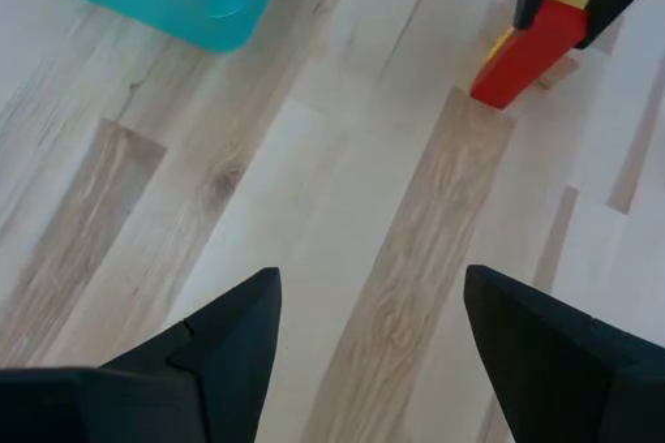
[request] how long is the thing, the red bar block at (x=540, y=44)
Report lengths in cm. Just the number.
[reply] 7.4
